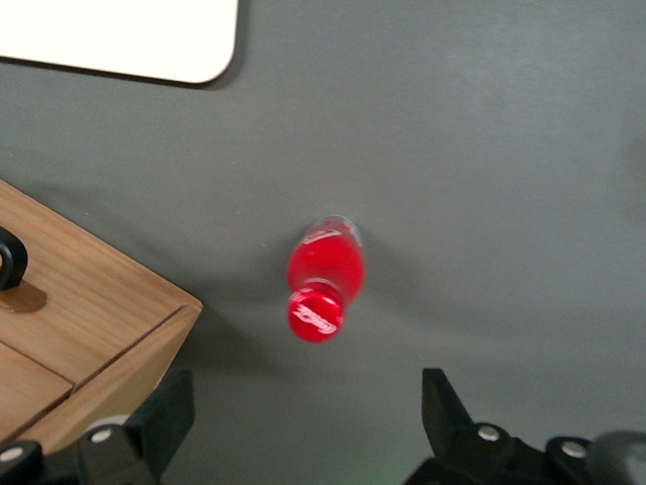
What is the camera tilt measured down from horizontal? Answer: Around 78 deg
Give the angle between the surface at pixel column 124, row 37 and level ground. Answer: Around 1 deg
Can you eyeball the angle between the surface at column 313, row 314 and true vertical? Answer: Around 78 deg
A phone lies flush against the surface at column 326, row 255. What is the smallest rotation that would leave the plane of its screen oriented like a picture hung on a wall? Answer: Around 24 deg
